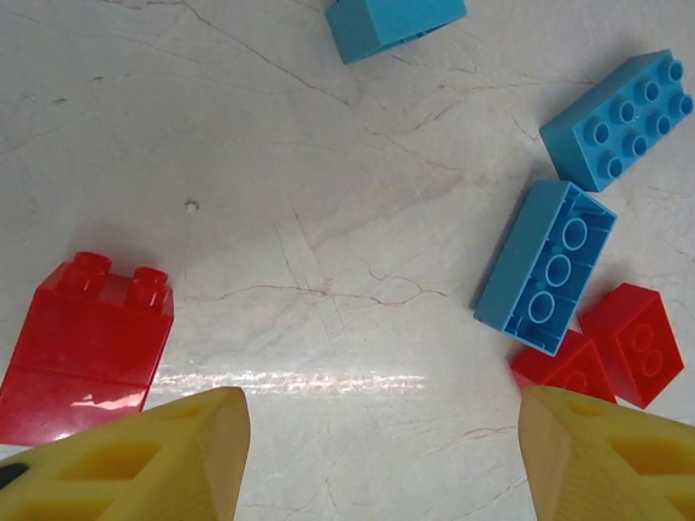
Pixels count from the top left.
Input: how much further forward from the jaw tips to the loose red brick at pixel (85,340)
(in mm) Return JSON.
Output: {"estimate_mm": 24}
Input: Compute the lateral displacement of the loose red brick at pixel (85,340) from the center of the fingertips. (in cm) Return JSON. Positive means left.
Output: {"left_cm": 7.3}
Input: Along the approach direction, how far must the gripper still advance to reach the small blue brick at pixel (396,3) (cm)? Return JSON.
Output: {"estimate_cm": 8.2}
